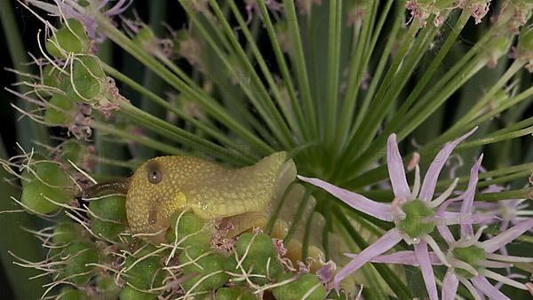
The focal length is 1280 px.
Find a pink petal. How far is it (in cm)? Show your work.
Pixel: (354, 199)
Opposite edges: (298, 175), (390, 216)
Apparent size = sqrt((390 - 298)**2 + (216 - 175)**2) = 101 px
Physical size ~ 1.1 cm
Depth = focal length * physical size / apparent size = 1280 * 1.1 / 101 = 13.9 cm
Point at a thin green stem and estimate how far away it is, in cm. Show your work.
Pixel: (181, 85)
Opposite edges: (98, 21), (272, 151)
Apparent size = sqrt((272 - 98)**2 + (151 - 21)**2) = 217 px
Physical size ~ 2.7 cm
Depth = focal length * physical size / apparent size = 1280 * 2.7 / 217 = 15.9 cm
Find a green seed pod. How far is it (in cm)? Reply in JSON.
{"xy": [45, 191], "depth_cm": 15.2}
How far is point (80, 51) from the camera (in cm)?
14.9
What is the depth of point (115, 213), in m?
0.148
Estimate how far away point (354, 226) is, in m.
0.163
